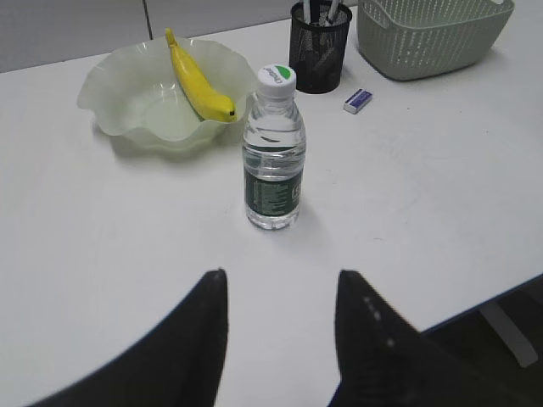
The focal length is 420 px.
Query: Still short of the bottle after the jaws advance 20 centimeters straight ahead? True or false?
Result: True.
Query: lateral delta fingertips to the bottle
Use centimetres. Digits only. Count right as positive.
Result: -0.2
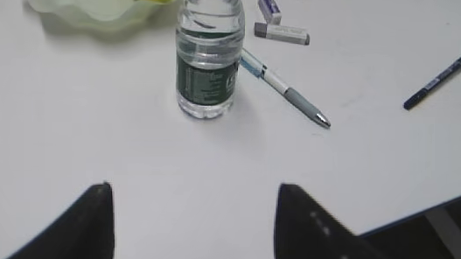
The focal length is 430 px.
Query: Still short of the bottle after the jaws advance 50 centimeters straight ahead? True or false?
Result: False.
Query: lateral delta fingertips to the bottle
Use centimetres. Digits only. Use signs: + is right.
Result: 1.5
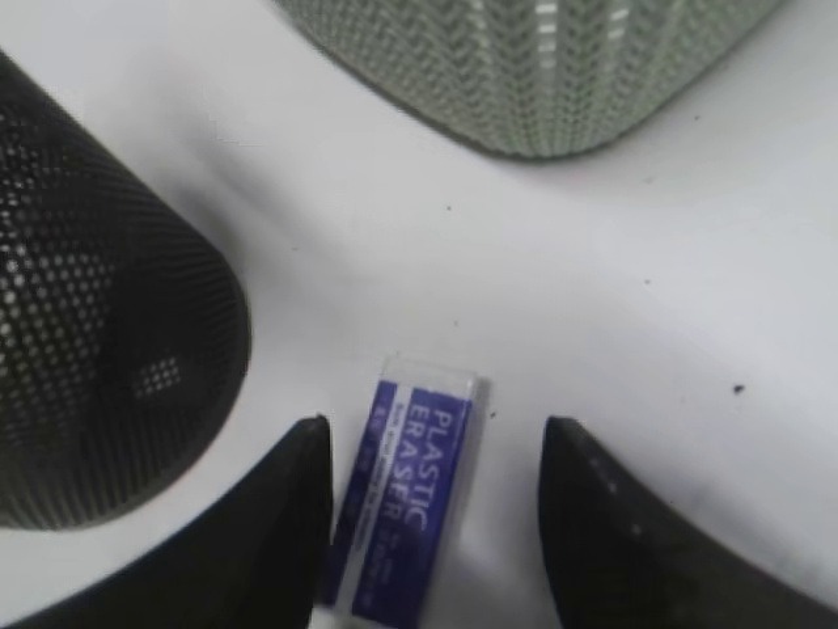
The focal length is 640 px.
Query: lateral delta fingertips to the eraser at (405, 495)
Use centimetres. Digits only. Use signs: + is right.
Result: -0.5
